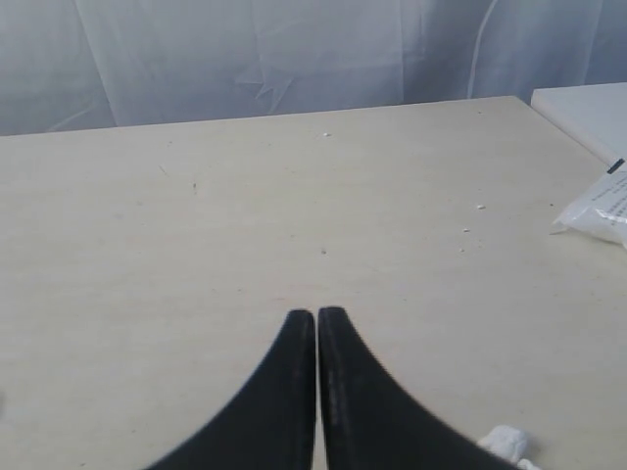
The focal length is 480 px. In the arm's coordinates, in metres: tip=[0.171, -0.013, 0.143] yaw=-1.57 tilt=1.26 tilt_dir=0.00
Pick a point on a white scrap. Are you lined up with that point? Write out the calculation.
White scrap: at (505, 444)
Where the gripper would land, going straight down: below the picture
Error right in the picture: about 0.102 m
Error up in the picture: about 0.053 m
Picture right, in the arm's axes = (cos(yaw), sin(yaw)) = (cos(-1.57), sin(-1.57)) = (0.001, -1.000)
Picture up, in the arm's axes = (-sin(yaw), cos(yaw)) = (1.000, 0.001)
Move = error right * picture right + error up * picture up = 0.102 * (0.001, -1.000) + 0.053 * (1.000, 0.001) = (0.053, -0.102) m
Target = tip + move = (0.171, -0.013) + (0.053, -0.102) = (0.224, -0.115) m
Distance to move = sqrt(0.053^2 + (-0.102)^2) = 0.115 m
Lined up (within 0.02 m)? 0.115 >= 0.02, so no
